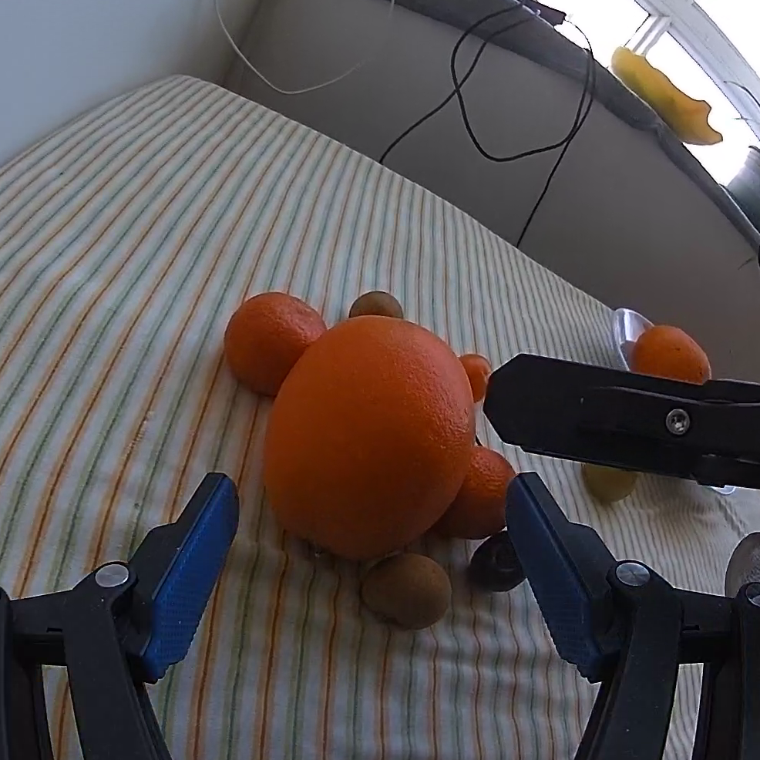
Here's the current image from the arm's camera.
Query: I'm curious, which is larger in real life, the orange at <371, 429> or the kiwi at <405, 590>?
Result: The orange
Query: in this photo, which way does the kiwi have to slide to end up at the striped cloth at <24, 395>: right or left?
Result: Left
Query: So in this shot, is the orange at <371, 429> right or left of the striped cloth at <24, 395>?
Result: Right
Query: Measured from the orange at <371, 429>, is the kiwi up or down in the camera frame?
Result: Down
Query: With respect to the picture, does the striped cloth at <24, 395> head down or up to reach the kiwi?
Result: Down
